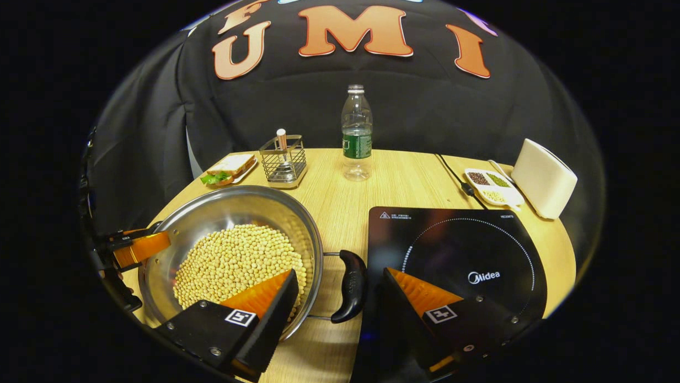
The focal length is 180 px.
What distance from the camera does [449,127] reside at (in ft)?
1.649

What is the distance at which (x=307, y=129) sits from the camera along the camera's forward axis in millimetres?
605

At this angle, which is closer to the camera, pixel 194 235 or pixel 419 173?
pixel 194 235

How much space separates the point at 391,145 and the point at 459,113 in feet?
0.995

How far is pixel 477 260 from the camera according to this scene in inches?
5.70

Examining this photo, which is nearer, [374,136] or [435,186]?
[435,186]

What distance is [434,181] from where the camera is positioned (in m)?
0.384

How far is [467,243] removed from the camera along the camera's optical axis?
16.9 centimetres

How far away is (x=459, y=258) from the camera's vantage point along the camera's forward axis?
15.4 cm

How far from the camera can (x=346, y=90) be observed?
0.495 metres

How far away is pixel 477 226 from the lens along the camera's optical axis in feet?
0.620

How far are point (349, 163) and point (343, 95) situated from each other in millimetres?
317

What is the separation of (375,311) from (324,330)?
0.249ft

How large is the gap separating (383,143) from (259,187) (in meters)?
0.490

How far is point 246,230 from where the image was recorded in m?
0.243

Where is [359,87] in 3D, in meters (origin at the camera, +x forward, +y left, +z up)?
(0.287, -0.039, 0.229)

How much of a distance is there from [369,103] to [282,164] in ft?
1.209

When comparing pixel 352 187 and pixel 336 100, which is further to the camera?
pixel 336 100

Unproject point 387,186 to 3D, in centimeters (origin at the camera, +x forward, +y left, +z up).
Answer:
(38.0, -10.4, 1.3)

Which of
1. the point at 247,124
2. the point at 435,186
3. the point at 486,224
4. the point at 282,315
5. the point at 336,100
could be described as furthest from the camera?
the point at 247,124

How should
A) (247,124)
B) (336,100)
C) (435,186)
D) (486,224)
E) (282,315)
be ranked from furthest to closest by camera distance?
(247,124) → (336,100) → (435,186) → (486,224) → (282,315)

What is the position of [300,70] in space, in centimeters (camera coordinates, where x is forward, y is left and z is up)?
(45.2, 12.9, 46.4)

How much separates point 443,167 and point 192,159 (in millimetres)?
1042
